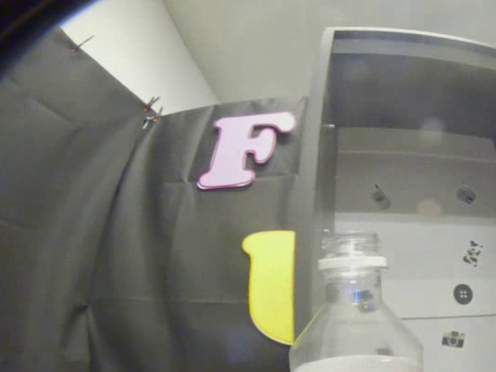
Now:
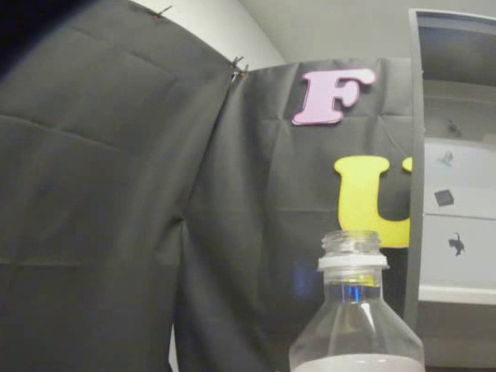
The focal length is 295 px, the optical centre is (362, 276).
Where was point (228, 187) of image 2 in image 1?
[129, 267]
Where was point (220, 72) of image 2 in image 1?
[131, 118]
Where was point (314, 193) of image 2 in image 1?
[221, 280]
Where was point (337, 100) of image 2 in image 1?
[249, 155]
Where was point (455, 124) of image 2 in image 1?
[383, 190]
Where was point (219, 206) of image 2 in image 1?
[123, 291]
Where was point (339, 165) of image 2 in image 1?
[248, 243]
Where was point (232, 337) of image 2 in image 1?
out of view
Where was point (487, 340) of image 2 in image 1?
out of view
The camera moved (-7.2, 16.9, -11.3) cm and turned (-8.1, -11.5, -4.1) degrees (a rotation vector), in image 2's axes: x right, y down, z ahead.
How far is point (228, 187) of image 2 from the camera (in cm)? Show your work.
In image 1: (129, 267)
Lens distortion: too large to triangulate
Depth ≈ 90.3 cm
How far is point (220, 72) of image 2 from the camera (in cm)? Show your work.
In image 1: (131, 118)
Lens distortion: too large to triangulate
Depth ≈ 90.4 cm
